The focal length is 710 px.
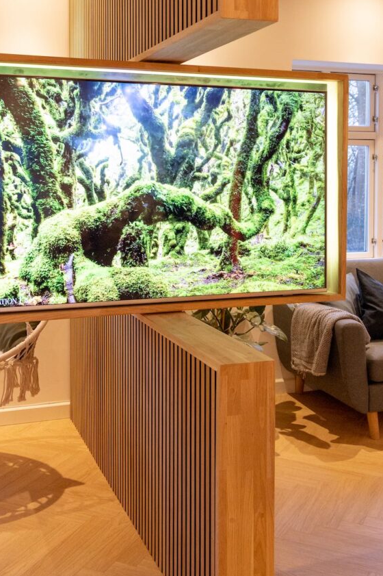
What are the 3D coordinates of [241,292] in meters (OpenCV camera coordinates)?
(0.16, 0.01, 2.35)

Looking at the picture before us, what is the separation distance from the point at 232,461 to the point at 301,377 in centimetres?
258

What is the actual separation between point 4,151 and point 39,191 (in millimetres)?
158

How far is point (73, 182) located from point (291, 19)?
287 centimetres

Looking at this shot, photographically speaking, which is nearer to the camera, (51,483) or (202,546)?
(202,546)

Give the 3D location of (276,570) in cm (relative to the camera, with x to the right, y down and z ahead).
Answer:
(30, 100, 269)

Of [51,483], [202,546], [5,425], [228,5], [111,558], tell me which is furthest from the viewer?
[5,425]

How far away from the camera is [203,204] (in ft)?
7.39

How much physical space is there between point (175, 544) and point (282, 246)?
41.3 inches

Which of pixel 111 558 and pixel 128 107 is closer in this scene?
pixel 128 107

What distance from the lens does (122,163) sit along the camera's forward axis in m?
2.17

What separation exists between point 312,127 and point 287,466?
187cm

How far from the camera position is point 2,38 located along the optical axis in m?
3.77

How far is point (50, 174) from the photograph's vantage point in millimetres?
2108

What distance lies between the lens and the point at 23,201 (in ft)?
6.83

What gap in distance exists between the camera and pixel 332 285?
2447 millimetres

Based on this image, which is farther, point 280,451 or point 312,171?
point 280,451

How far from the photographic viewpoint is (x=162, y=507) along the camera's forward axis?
8.50 ft

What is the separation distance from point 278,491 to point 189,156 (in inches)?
68.6

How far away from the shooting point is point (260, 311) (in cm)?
394

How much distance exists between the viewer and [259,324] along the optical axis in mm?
3906

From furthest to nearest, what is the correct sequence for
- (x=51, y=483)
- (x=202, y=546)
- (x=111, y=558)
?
(x=51, y=483) → (x=111, y=558) → (x=202, y=546)

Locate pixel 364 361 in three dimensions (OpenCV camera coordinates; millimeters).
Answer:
(901, 375, 3810)
